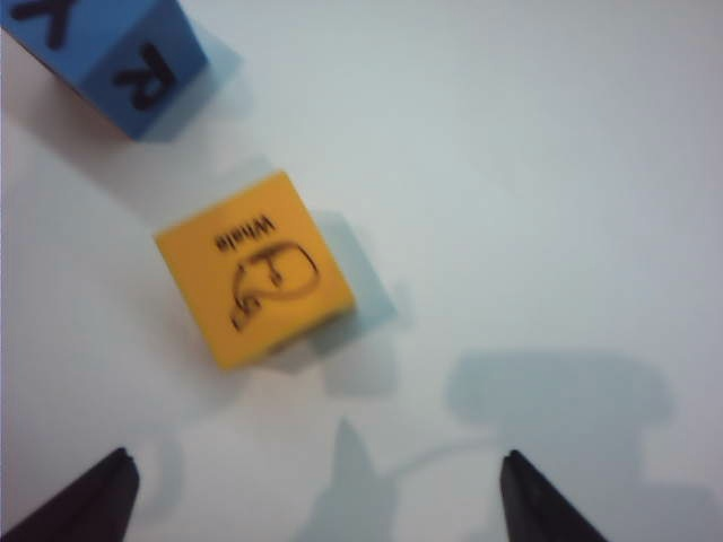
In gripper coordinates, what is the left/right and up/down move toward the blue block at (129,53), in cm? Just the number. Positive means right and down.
[-8, -5]
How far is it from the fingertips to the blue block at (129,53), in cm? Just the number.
17
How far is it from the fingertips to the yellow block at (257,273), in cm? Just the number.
9
